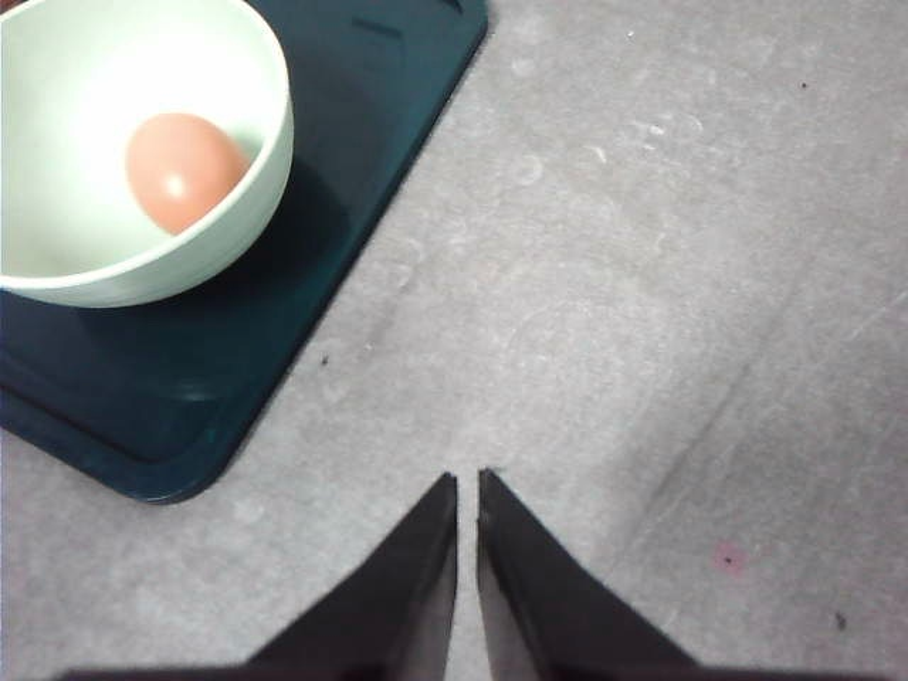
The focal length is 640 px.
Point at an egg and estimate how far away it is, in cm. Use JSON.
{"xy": [185, 163], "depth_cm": 22.8}
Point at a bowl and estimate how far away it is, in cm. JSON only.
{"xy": [92, 67], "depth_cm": 25.0}
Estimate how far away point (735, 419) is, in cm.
22.9
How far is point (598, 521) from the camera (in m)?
0.22
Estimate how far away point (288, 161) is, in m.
0.23
